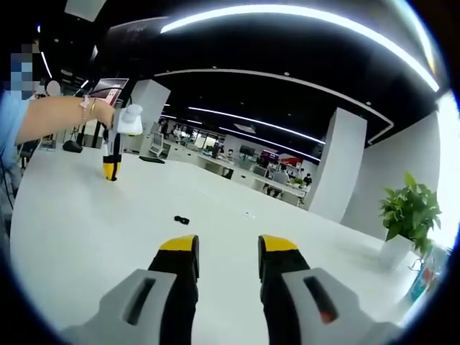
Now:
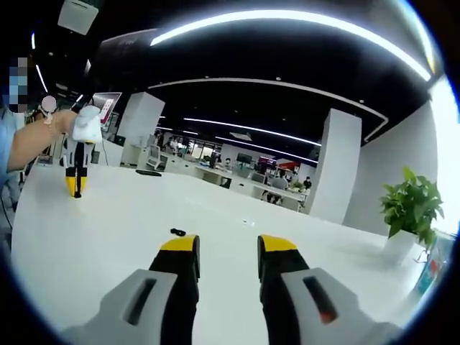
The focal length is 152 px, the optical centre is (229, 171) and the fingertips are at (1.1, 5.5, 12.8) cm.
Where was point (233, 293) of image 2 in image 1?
[233, 288]
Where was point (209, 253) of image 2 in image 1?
[210, 246]
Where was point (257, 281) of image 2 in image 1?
[258, 281]
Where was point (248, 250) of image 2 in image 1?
[249, 243]
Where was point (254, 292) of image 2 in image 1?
[254, 290]
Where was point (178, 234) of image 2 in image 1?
[182, 223]
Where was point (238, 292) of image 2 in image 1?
[237, 288]
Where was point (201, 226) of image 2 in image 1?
[204, 216]
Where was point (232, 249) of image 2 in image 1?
[233, 241]
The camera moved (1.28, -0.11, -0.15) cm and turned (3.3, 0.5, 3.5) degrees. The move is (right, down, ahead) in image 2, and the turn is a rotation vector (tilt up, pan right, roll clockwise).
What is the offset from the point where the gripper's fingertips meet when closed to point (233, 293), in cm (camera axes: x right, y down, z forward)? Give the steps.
Same point in image 1: (233, 288)
Lens distortion: too large to triangulate
Depth ≈ 15.5 cm
Right of the camera ≈ 0.6 cm
Down from the camera ≈ 16.5 cm
Offset = (right, down, depth) − fingertips = (0.6, 16.5, 15.5) − (1.1, 5.5, 12.8) = (-0.5, 11.0, 2.7) cm
Between the fingers? no
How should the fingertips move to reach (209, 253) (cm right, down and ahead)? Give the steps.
Same point in image 1: (210, 246)
Lens distortion: too large to triangulate
Depth ≈ 24.5 cm
Right of the camera ≈ -3.7 cm
Down from the camera ≈ 14.9 cm
Offset = (right, down, depth) − fingertips = (-3.7, 14.9, 24.5) − (1.1, 5.5, 12.8) = (-4.8, 9.4, 11.7) cm
Between the fingers? no
